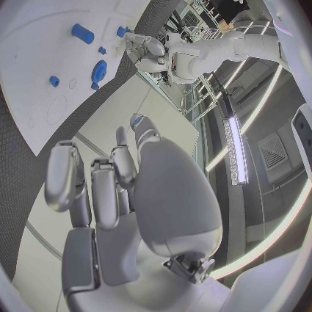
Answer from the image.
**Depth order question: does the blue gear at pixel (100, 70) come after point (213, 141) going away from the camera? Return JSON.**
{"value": false}

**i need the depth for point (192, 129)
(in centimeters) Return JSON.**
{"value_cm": 148.2}

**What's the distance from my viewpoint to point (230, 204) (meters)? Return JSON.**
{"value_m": 1.564}

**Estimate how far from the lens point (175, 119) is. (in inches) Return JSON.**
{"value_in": 53.4}

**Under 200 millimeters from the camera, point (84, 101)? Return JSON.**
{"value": false}

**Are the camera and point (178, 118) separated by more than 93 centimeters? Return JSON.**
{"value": true}

